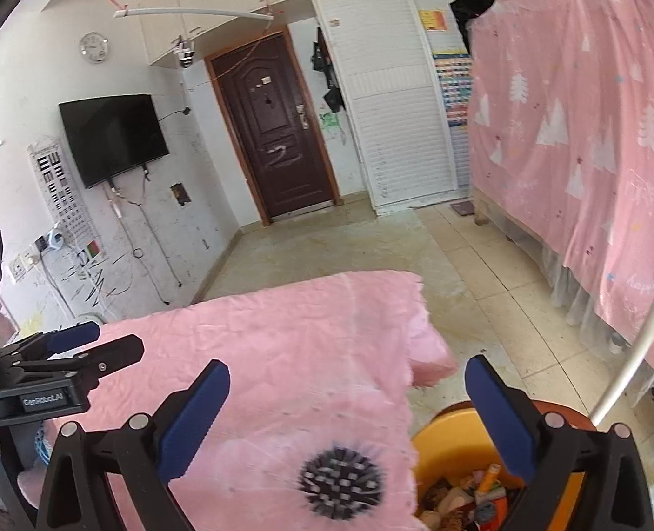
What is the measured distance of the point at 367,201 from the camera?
2.857m

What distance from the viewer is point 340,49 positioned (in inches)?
68.85

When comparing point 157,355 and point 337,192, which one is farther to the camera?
point 337,192

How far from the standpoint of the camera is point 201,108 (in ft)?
8.017

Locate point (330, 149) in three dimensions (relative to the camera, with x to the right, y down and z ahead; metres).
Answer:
(0.029, -1.175, 2.737)

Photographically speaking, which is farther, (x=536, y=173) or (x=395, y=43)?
(x=395, y=43)

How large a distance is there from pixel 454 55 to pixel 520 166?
4.578ft

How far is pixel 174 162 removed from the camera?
6.720 feet

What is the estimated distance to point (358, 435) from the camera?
0.521ft

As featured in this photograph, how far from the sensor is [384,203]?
2.418 metres

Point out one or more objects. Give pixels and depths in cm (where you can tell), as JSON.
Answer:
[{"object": "pink tablecloth", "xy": [296, 336], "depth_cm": 26.0}, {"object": "pink curtain", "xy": [599, 127]}, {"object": "trash", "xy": [464, 498], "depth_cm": 28.8}, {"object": "orange bin", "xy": [441, 442], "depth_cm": 27.2}]

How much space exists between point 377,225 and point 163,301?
1.714 metres

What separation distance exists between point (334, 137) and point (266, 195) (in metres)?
0.955

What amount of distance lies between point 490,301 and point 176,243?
207.3 cm

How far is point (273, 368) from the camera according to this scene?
0.235 m

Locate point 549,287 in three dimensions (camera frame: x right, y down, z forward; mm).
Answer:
(1123, 94, 1125)

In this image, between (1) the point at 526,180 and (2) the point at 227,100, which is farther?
(2) the point at 227,100

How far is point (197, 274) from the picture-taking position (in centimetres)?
212.7
